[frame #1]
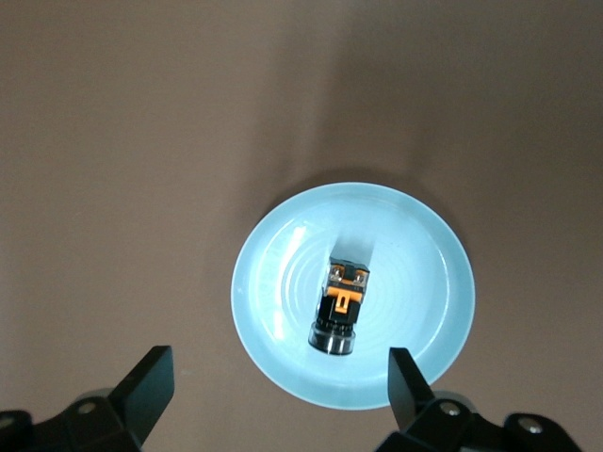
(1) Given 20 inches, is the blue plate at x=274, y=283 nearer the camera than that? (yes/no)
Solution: Yes.
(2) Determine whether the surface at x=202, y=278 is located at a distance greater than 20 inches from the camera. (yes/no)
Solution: No.
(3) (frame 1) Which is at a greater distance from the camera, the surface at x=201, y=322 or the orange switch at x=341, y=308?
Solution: The surface at x=201, y=322.
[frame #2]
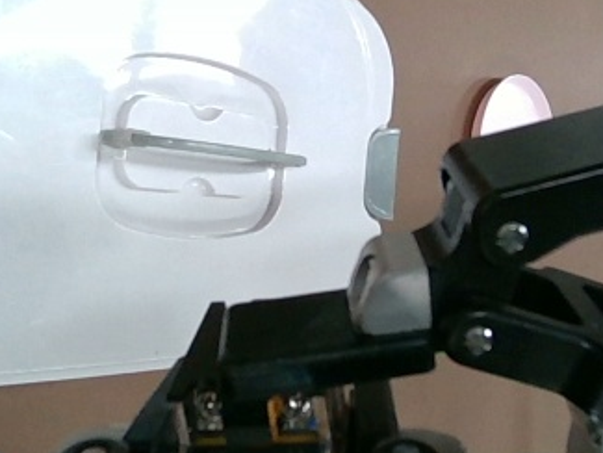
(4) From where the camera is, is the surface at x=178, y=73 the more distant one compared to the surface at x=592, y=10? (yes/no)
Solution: No.
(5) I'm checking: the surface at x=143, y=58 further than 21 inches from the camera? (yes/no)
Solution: No.
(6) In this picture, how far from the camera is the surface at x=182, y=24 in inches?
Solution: 14.7 inches.
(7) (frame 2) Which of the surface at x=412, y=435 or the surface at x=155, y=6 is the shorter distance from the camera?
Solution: The surface at x=412, y=435.
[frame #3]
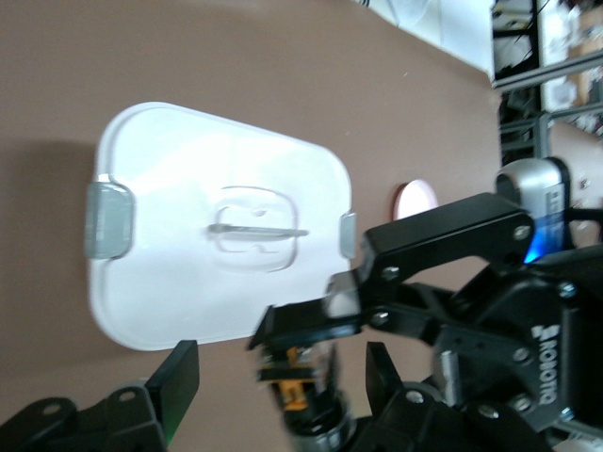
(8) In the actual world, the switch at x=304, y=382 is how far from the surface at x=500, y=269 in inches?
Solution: 4.1 inches.
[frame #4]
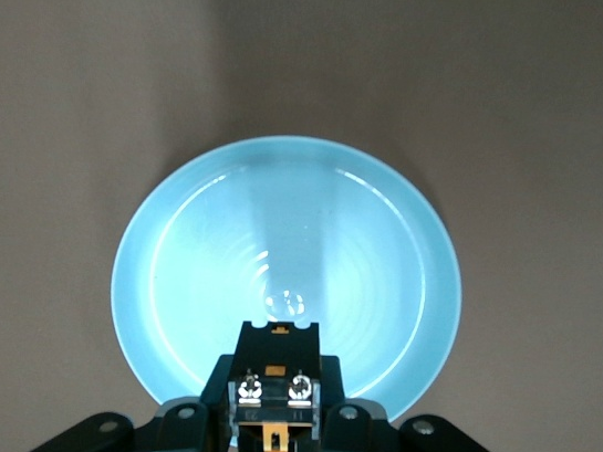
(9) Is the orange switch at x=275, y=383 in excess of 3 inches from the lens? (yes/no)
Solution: Yes.
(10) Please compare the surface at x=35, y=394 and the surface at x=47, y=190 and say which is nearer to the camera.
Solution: The surface at x=47, y=190.
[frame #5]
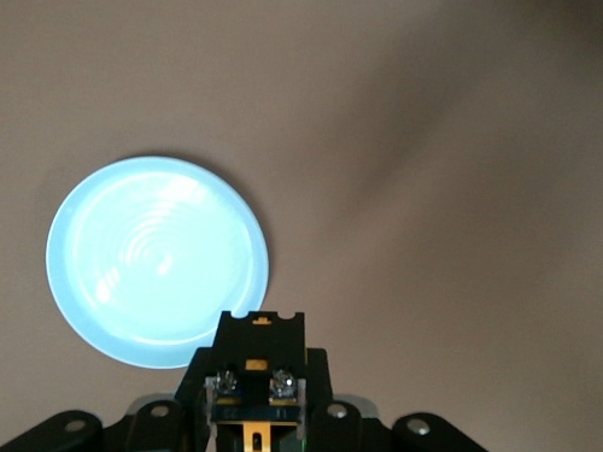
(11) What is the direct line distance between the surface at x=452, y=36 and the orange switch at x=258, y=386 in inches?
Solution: 13.3 inches.
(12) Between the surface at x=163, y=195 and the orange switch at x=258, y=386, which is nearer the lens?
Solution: The orange switch at x=258, y=386.
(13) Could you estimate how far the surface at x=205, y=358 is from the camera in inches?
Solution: 5.9 inches.
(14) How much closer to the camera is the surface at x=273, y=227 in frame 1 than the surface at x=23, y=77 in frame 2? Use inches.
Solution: 1.7 inches.
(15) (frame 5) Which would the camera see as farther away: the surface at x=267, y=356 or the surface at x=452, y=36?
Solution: The surface at x=452, y=36.
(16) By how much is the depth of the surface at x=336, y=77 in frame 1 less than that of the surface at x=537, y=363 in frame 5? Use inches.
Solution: 7.1 inches.
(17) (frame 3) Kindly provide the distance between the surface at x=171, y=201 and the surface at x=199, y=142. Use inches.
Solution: 2.6 inches.
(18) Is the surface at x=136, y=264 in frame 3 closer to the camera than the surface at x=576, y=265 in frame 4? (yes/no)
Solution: No.
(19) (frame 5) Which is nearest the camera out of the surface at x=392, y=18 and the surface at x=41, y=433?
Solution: The surface at x=41, y=433.
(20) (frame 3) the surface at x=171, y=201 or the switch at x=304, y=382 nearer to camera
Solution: The switch at x=304, y=382.
